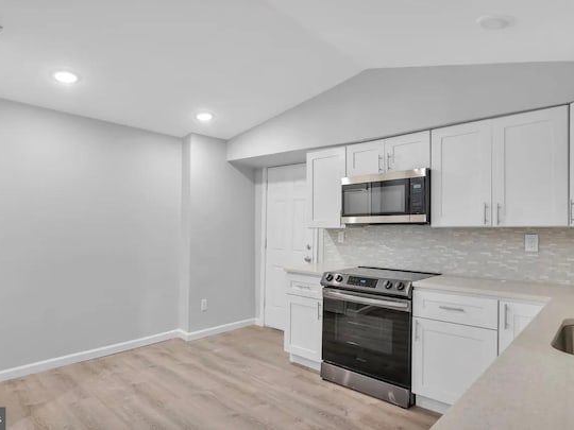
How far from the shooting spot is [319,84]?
3472 millimetres

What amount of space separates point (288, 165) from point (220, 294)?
1738 mm

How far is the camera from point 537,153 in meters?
2.54

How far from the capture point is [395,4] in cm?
209

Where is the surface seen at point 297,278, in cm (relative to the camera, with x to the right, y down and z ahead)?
(9, 58, 353)

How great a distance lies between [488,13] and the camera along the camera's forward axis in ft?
6.55

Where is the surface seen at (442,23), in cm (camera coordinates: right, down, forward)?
(87, -107, 221)

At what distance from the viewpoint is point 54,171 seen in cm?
342

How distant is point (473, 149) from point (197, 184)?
9.10 feet

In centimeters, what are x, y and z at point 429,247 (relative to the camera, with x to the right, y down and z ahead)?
(120, 28, 332)

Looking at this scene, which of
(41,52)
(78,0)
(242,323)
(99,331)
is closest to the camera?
(78,0)

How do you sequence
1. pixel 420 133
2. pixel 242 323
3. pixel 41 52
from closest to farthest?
pixel 41 52 < pixel 420 133 < pixel 242 323

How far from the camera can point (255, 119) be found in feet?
13.4

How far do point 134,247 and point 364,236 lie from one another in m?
2.33

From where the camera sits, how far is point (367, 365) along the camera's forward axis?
2940 mm

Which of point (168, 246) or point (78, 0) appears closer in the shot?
point (78, 0)

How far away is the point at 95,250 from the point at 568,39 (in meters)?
3.91

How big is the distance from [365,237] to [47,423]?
2869 mm

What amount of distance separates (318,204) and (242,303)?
1826 mm

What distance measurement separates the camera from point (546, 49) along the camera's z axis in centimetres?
232

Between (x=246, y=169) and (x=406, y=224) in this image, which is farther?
(x=246, y=169)

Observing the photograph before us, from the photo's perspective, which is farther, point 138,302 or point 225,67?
point 138,302

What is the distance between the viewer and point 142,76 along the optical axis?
3088 millimetres
